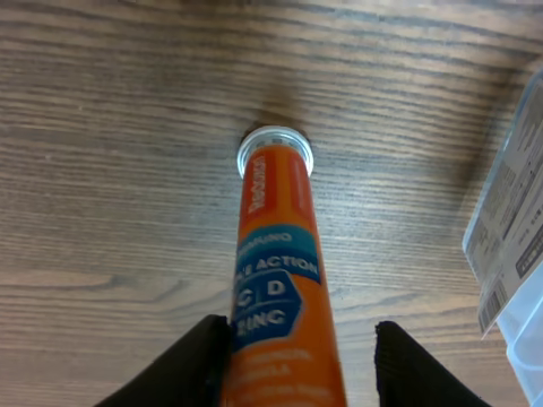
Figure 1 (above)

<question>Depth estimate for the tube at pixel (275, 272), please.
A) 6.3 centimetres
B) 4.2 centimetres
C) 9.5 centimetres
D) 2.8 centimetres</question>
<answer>C</answer>
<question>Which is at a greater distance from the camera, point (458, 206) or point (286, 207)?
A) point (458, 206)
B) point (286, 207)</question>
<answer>A</answer>
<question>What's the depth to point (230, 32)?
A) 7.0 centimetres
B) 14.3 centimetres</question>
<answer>B</answer>
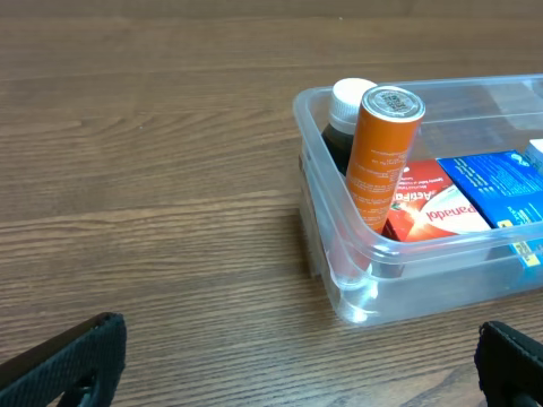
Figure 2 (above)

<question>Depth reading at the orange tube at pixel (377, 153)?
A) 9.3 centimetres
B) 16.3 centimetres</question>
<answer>B</answer>
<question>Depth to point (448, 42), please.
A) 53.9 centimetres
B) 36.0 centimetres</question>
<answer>A</answer>
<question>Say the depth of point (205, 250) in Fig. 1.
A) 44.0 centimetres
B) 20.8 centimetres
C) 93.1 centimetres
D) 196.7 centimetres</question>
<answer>B</answer>
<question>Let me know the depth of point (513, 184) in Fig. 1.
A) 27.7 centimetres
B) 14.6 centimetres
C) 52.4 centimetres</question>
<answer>B</answer>
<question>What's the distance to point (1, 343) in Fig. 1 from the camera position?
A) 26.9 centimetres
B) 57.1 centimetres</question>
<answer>A</answer>
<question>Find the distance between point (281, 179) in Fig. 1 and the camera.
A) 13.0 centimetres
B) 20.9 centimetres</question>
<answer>A</answer>
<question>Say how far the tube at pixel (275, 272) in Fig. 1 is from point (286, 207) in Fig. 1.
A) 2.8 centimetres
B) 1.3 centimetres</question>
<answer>A</answer>
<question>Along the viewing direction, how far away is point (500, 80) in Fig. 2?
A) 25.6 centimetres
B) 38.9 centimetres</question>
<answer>A</answer>
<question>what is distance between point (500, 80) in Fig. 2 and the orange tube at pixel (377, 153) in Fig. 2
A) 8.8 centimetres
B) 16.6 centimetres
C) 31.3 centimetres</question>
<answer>B</answer>
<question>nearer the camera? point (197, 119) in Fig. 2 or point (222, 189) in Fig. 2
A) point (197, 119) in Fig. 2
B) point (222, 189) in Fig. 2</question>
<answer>B</answer>
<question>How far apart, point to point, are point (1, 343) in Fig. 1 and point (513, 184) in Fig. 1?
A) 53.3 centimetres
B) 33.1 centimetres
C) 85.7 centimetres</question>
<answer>B</answer>
